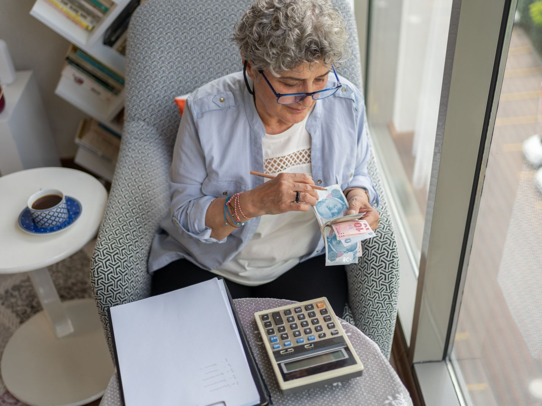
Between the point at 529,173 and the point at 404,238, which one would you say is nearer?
the point at 529,173

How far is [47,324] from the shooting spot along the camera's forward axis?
6.21ft

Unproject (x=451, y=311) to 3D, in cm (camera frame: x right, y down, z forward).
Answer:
(51, 30, 145)

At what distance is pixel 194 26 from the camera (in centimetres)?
162

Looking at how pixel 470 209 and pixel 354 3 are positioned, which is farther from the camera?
pixel 354 3

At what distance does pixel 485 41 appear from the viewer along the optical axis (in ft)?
3.32

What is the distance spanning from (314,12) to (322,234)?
19.8 inches

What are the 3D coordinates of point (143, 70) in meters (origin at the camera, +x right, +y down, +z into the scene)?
(-0.40, -0.42, 1.61)

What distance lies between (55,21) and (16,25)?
41 cm

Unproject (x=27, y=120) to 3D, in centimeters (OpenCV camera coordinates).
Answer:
(-104, -35, 217)

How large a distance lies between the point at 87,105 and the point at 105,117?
0.09 metres

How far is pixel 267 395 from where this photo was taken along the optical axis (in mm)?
906

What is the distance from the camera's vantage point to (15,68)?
7.66ft

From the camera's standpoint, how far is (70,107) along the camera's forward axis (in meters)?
2.48

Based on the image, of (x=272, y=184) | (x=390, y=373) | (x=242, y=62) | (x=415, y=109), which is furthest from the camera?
(x=415, y=109)

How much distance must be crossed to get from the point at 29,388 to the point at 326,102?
1.34 meters

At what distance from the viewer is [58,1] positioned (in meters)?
1.95

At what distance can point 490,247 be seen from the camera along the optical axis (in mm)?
1232

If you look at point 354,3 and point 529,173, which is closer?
point 529,173

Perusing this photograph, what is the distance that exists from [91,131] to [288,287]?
58.7 inches

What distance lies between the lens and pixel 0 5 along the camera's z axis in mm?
2144

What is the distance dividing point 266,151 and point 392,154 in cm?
122

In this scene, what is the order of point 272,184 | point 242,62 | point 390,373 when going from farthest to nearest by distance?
point 242,62 → point 272,184 → point 390,373
